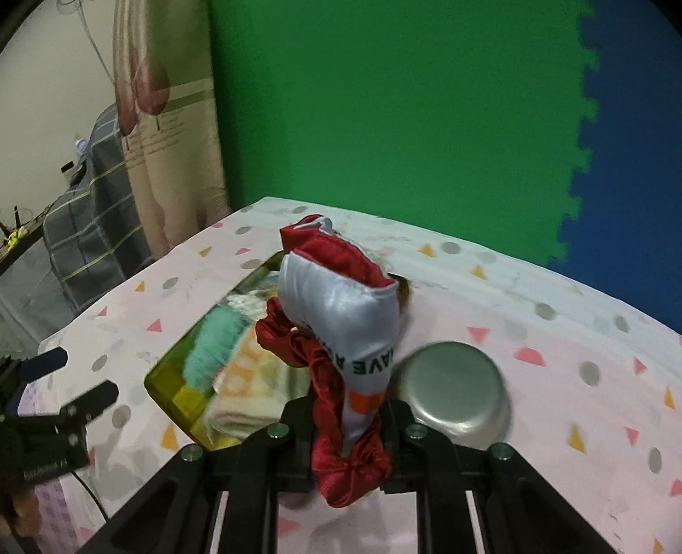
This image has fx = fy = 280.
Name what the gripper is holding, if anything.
A red and white satin cloth
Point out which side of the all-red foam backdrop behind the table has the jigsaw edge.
The backdrop isn't red; it's green and blue, with the jigsaw edge where they meet.
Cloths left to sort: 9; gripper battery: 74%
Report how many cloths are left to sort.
9 cloths
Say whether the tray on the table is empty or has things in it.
The tray has several soft, fabric-like items in it.
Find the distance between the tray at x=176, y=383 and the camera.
about 243 mm
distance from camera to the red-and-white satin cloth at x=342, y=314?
about 67 mm
